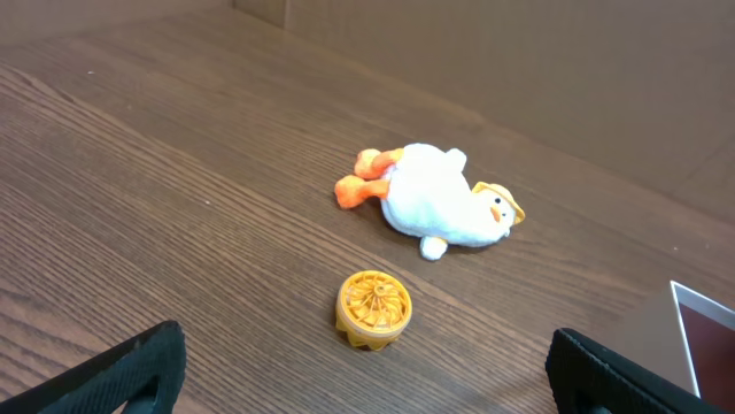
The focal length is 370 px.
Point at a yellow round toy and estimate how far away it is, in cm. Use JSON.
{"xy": [373, 299], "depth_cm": 25.1}
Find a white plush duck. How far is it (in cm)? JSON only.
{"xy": [445, 213], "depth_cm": 31.0}
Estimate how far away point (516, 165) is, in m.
0.50
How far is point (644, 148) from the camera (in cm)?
52.2
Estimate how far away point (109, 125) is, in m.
0.35
